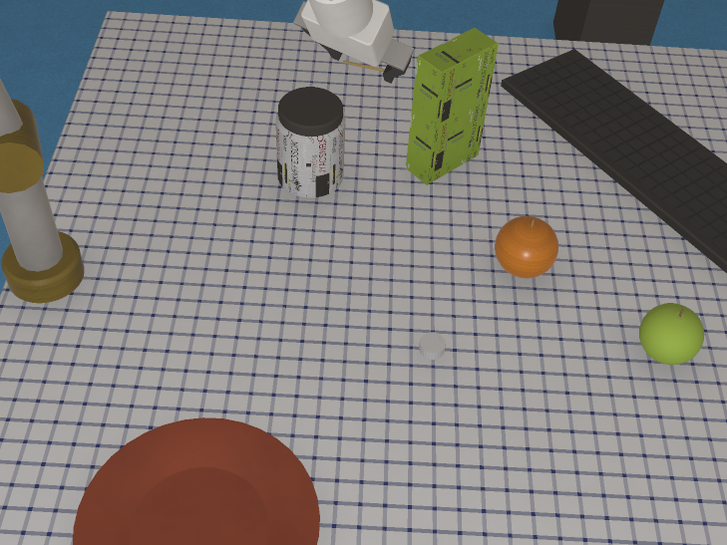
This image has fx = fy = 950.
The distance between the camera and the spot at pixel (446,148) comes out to 110.2 centimeters.
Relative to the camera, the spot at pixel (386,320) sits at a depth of 99.0 centimeters.
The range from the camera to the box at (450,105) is 105.0 centimeters.
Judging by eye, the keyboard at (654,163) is 114.3 centimeters from the camera.
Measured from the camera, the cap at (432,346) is 95.5 centimeters away.
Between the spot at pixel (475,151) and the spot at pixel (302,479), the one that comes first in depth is the spot at pixel (302,479).
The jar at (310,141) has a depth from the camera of 103.2 centimeters.
